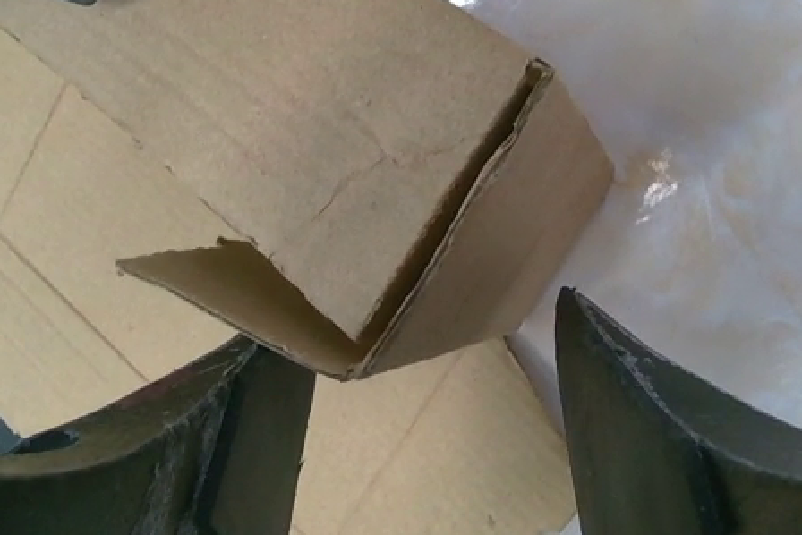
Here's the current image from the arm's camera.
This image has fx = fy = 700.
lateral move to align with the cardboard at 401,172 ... Left by 0.4 cm
